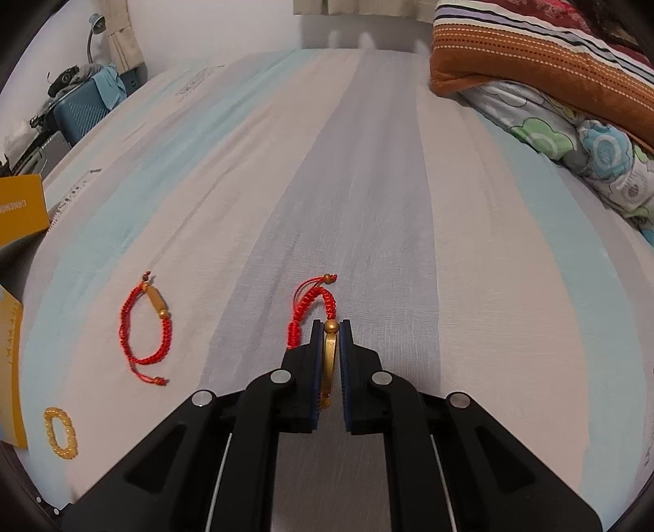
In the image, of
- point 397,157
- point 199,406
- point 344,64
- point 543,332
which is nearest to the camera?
point 199,406

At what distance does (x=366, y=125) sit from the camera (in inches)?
13.13

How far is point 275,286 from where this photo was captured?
175 millimetres

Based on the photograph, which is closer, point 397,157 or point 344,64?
point 397,157

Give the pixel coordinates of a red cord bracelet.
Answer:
(315, 303)

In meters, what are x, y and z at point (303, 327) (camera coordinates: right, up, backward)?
(-0.019, -0.038, -0.157)

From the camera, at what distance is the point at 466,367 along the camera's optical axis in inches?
5.46

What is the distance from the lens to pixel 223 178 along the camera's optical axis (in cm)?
25.8

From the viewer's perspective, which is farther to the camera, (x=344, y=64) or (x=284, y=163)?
(x=344, y=64)

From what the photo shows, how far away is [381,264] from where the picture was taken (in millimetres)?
187

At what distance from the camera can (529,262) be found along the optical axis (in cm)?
18.8

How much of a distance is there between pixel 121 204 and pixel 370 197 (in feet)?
1.077

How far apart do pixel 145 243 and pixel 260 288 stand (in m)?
0.146

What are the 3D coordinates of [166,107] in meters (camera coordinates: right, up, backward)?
(-0.480, 0.458, -0.495)

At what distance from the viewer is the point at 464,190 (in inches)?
9.71

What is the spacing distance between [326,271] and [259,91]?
0.499 metres

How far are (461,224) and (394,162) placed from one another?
0.112m

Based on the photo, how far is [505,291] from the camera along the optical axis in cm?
17.1
